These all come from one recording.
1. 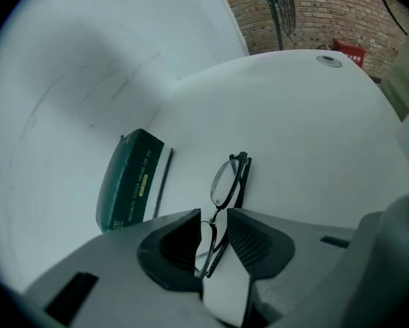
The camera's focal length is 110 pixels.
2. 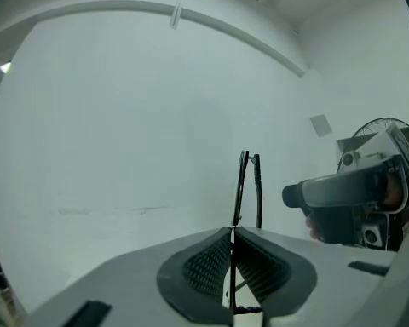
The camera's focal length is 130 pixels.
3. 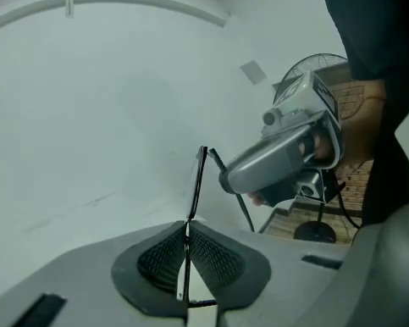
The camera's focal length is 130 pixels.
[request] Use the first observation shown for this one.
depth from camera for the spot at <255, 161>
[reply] Roughly 13.0 cm.
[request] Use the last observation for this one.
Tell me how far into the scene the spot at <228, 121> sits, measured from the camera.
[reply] The depth is 86.5 cm.
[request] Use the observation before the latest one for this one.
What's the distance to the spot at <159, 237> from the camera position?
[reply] Approximately 47.9 cm.
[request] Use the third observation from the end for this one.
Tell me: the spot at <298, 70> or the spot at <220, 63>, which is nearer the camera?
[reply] The spot at <298, 70>.
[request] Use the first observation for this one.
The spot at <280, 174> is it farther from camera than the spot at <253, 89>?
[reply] No.
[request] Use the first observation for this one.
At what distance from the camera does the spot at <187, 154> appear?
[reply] It's roughly 19.2 cm from the lens.
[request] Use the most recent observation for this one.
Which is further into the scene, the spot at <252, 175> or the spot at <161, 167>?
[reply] My answer is the spot at <161, 167>.
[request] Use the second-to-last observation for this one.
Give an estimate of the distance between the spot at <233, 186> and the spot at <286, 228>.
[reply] The distance is about 53.3 cm.
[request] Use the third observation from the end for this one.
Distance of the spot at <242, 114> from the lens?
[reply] Depth: 16.6 cm.
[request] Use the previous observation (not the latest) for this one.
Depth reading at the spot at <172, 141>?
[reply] About 52.8 cm.
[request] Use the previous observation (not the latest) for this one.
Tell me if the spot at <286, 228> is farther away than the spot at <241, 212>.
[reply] Yes.
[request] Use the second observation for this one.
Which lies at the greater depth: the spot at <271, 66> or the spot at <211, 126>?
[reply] Farther: the spot at <271, 66>
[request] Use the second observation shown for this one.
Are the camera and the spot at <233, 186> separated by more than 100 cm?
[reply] No.
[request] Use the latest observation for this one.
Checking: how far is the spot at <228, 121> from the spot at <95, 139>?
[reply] ~78.8 cm
